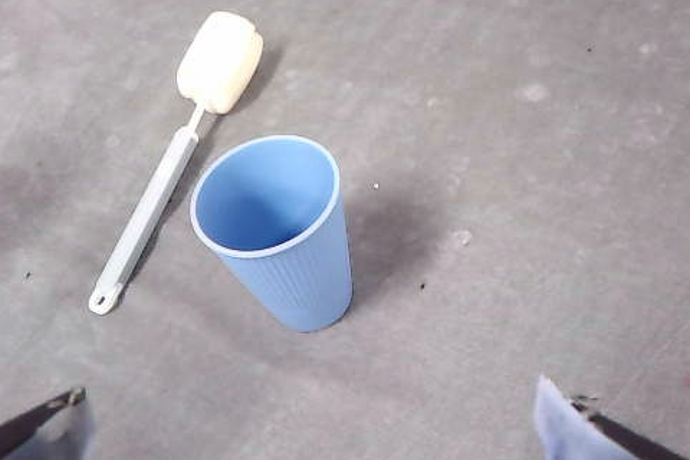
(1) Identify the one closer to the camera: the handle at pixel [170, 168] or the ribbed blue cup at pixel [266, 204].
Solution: The ribbed blue cup.
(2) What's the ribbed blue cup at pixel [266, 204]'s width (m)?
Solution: 0.075 m.
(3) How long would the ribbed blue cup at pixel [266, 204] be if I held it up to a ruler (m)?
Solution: 0.110 m.
